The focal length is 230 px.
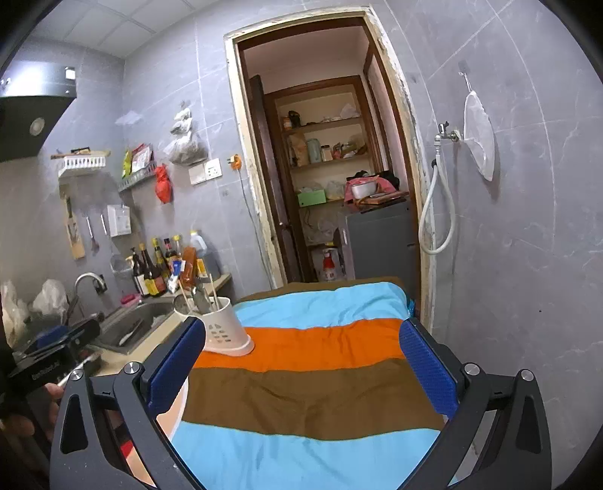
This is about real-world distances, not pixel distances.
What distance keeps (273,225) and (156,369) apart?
1.005 metres

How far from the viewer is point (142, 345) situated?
1.832 ft

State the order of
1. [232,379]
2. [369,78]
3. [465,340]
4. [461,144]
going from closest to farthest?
[232,379], [461,144], [465,340], [369,78]

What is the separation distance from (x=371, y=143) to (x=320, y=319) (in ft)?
6.190

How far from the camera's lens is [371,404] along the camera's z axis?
0.946 feet

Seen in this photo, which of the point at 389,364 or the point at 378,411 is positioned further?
the point at 389,364

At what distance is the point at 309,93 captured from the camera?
188.0 cm

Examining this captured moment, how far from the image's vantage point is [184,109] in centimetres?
88.3

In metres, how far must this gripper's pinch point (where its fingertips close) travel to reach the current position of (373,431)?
0.263

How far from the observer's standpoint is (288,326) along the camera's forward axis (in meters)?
0.569

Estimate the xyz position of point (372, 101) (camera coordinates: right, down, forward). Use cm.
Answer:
(65.8, -136.8, 170.5)

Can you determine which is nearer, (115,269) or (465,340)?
(465,340)

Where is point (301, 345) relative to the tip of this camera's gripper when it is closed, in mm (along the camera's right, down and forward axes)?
(3, 171, 356)

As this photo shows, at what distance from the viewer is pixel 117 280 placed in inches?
35.19

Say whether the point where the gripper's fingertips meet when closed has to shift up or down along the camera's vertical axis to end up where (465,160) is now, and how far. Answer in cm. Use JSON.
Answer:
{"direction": "up", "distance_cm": 36.4}

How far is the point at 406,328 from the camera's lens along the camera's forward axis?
10.5 centimetres

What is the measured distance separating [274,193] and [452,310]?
1376mm

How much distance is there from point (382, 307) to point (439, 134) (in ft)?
2.078

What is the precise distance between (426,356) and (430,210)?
967 mm

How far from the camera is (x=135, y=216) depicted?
1.052 m

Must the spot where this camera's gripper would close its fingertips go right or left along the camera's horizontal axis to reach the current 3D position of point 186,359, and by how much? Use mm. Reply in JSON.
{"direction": "left", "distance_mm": 54}

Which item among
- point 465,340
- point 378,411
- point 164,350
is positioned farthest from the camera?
point 465,340

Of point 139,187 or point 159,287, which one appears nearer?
point 159,287

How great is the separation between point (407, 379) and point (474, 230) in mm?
648

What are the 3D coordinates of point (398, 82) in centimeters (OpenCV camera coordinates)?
(42.8, -73.6, 74.0)

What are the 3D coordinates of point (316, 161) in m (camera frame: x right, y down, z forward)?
(0.160, -0.865, 2.096)

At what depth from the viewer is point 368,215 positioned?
1283 mm
